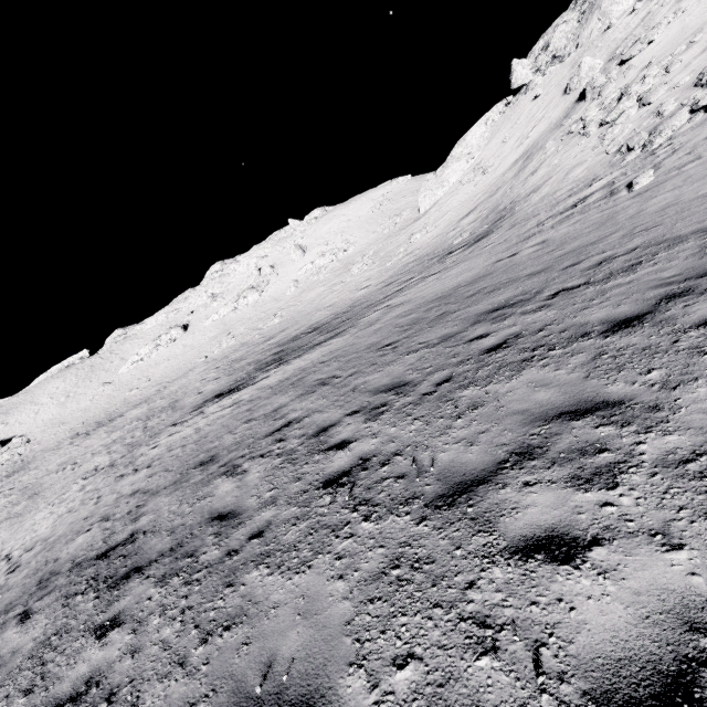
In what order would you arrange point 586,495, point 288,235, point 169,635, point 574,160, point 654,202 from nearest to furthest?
1. point 586,495
2. point 169,635
3. point 654,202
4. point 574,160
5. point 288,235

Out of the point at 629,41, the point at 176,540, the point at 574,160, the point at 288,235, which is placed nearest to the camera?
the point at 176,540

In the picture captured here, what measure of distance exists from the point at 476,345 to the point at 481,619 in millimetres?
5901

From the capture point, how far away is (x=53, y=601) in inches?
262

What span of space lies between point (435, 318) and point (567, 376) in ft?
23.5

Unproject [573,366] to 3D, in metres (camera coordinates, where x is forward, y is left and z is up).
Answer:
(5.16, -3.21, -0.19)

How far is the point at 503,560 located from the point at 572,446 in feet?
4.98

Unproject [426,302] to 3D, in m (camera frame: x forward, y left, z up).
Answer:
(15.67, -3.26, 2.28)

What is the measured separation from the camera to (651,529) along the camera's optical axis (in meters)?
2.64

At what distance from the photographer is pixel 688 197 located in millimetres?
10281

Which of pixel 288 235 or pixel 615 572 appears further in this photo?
pixel 288 235

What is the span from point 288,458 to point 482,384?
4.00 metres

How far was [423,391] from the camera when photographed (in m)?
6.88

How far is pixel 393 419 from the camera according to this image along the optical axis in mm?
6434

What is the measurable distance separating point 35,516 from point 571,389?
3160 centimetres

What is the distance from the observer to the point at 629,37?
91.4 feet

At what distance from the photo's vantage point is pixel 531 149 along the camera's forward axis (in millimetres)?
31594

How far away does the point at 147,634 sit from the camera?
4.29m

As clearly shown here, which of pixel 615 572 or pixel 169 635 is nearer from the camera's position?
pixel 615 572

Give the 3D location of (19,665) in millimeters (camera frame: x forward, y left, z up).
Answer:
(5195, 4911, -4586)

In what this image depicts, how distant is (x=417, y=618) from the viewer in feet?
9.33

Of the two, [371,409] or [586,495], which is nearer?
[586,495]

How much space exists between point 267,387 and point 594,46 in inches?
1673
